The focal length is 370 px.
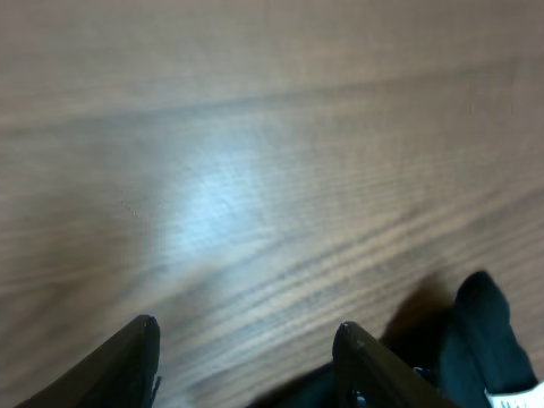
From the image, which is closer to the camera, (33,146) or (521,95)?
(33,146)

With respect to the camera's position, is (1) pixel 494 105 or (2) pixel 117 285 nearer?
(2) pixel 117 285

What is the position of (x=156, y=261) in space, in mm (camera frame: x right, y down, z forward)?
(-67, 33, 210)

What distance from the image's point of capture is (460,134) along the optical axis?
0.932ft

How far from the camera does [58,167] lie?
0.648ft

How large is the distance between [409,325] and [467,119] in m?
0.160

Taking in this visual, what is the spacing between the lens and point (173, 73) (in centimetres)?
22.2

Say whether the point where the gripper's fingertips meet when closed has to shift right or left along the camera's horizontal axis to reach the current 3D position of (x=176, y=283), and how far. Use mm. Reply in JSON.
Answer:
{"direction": "left", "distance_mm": 49}

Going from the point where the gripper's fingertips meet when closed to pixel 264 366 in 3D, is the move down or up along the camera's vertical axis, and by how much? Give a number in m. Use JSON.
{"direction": "down", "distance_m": 0.065}

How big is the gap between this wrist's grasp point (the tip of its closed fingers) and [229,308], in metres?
0.130

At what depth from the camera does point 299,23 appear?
251 mm

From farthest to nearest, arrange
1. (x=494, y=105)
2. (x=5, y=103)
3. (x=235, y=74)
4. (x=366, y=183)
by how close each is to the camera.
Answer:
(x=494, y=105) → (x=366, y=183) → (x=235, y=74) → (x=5, y=103)

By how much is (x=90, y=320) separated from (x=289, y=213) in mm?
132

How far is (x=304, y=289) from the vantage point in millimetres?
236

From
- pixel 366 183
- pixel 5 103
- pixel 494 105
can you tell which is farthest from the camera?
pixel 494 105

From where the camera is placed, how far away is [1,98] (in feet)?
0.629

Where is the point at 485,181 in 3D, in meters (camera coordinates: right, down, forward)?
(0.161, -0.017, 0.288)

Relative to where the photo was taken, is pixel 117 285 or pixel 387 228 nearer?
pixel 117 285

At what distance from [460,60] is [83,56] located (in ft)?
0.883

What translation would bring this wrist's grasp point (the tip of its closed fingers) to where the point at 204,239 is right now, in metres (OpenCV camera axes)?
(-0.034, -0.013, 0.124)

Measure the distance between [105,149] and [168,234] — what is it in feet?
0.199

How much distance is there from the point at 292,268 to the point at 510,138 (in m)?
0.207

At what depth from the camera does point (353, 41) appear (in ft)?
0.862

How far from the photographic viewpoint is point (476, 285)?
235 millimetres

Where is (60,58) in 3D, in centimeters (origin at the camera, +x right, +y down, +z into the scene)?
(-12.1, -8.4, 20.3)

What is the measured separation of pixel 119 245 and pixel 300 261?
110 mm

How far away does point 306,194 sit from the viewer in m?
0.242
